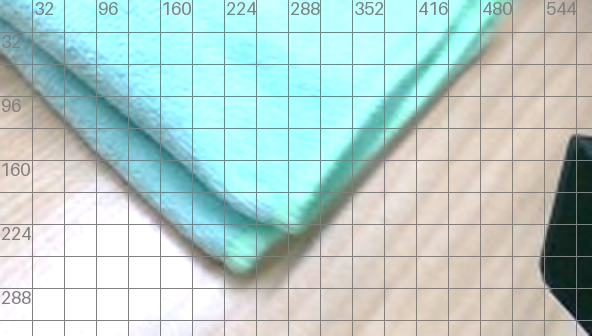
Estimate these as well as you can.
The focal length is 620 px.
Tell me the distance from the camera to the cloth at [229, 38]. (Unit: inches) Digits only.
7
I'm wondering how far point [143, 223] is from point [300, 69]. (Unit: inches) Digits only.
2
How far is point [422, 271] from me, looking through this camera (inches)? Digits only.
7
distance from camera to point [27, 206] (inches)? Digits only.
6
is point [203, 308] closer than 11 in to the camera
yes
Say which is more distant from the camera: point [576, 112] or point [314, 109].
point [576, 112]
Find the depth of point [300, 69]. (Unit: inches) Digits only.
7
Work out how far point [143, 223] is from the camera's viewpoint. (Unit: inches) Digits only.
6
